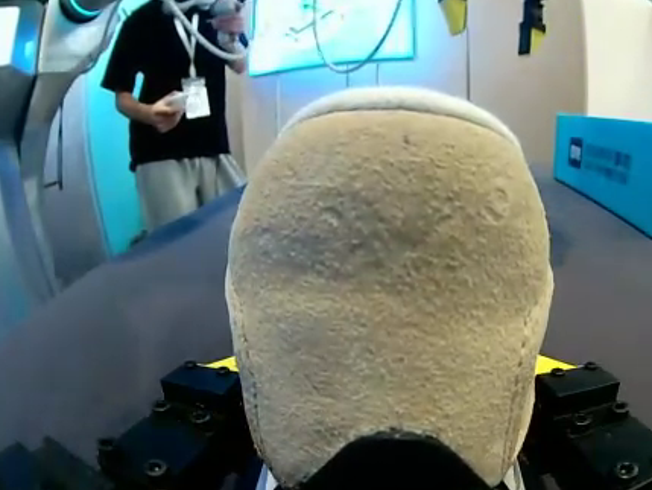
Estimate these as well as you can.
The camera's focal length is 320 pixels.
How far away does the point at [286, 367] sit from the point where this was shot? 56 mm
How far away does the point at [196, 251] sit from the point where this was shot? 323 mm
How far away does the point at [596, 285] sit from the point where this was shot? 181 mm
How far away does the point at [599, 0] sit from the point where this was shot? 813 mm
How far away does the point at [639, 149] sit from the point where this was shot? 241 mm
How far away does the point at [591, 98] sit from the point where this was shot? 1041 mm
